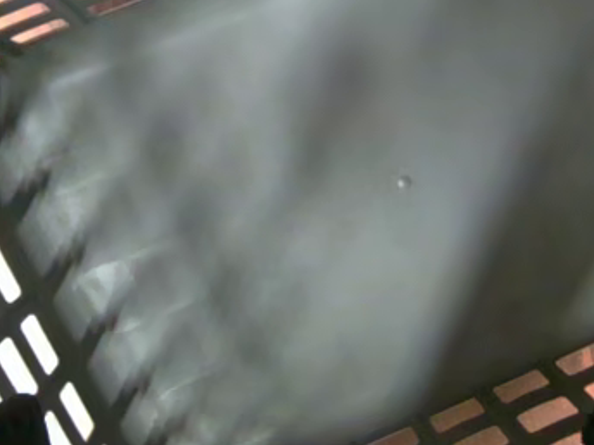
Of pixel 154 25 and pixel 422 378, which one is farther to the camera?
pixel 422 378

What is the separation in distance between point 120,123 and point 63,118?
0.024 m

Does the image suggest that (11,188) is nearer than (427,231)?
Yes

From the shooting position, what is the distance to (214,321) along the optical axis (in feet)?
0.909

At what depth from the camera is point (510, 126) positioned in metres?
0.277

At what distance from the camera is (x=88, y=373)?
0.894 ft

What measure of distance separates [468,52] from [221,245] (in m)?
0.151

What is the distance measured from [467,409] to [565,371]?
5.6cm

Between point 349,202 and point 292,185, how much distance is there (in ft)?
0.096

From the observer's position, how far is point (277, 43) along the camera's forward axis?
25.5 cm

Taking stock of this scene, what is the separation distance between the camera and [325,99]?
263mm

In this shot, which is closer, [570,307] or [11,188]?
[11,188]

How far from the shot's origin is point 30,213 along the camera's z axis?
0.254 meters

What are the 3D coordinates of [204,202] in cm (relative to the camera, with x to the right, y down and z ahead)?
(-4.3, -0.9, 26.5)

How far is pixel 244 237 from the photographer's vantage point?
0.270 meters

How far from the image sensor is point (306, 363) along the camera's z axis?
287 millimetres

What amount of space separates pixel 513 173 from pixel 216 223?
0.495 ft

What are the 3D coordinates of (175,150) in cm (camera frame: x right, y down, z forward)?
(-5.5, -3.3, 25.8)

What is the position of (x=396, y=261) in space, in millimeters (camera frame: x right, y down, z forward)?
(50, 20, 282)

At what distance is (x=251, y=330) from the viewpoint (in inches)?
11.03

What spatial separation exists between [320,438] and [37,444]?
223 millimetres
